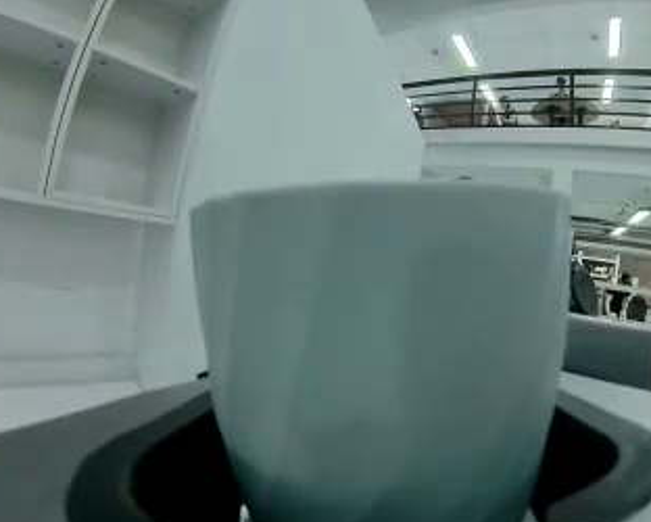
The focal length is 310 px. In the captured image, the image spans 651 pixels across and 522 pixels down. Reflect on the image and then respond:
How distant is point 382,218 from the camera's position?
0.154 feet

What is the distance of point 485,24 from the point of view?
3.18 metres

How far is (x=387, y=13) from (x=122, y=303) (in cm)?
457.7

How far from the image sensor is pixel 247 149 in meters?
1.05

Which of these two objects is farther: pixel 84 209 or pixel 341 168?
pixel 341 168

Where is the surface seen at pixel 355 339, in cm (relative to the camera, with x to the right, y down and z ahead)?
(0.5, 1.3, 5.1)

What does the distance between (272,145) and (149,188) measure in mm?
483

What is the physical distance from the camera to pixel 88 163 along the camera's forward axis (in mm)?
716

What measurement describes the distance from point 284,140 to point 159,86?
1.859ft

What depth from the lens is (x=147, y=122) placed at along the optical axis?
31.31 inches

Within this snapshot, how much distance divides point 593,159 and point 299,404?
11.012 feet

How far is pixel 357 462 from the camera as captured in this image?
57 mm

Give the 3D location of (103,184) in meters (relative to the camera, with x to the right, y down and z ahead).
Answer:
(-0.603, -0.186, 0.760)

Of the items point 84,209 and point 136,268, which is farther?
point 136,268

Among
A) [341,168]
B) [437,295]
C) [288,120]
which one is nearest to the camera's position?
[437,295]

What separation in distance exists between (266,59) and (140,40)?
44.8cm

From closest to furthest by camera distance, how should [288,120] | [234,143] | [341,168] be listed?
[234,143] → [288,120] → [341,168]

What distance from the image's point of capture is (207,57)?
66.2 centimetres

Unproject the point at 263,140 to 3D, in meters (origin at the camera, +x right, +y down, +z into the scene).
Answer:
(-0.232, -0.431, 1.092)

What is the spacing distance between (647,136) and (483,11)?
8.236ft

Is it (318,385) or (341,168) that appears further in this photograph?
(341,168)

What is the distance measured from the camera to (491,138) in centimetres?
264.7

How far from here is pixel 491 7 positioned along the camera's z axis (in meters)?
2.71
